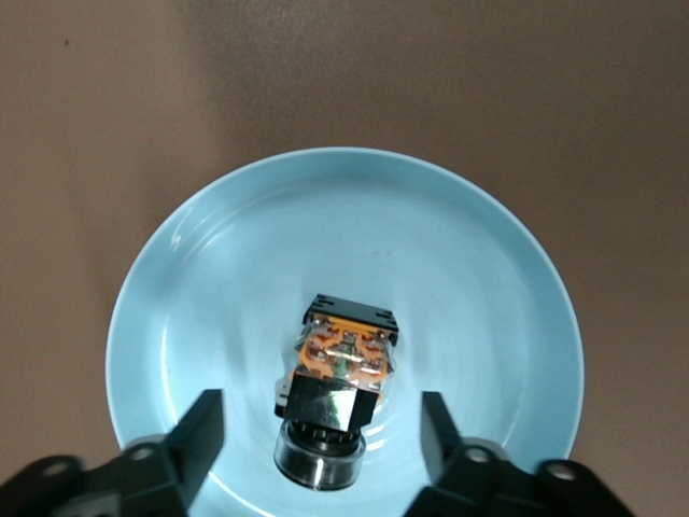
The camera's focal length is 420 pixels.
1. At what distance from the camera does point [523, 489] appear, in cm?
10.4 cm
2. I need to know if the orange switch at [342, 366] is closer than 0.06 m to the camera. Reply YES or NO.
NO
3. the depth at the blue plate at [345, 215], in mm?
162 mm
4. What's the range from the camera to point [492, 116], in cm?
16.5 cm
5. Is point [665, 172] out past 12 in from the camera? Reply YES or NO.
NO
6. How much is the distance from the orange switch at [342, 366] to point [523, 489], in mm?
67 mm
